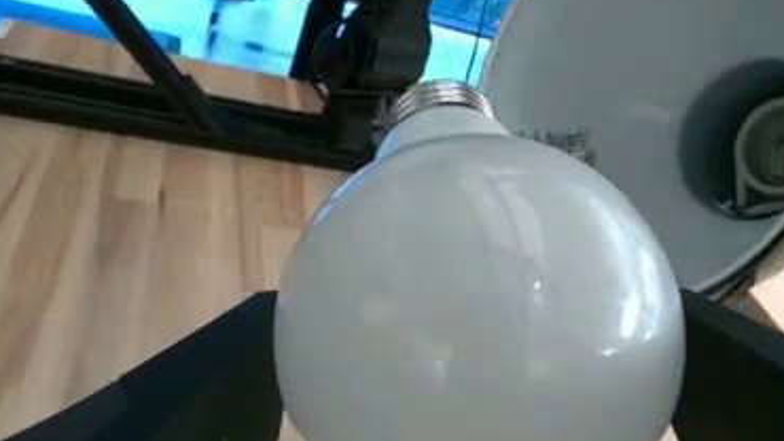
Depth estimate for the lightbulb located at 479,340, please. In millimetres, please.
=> 79
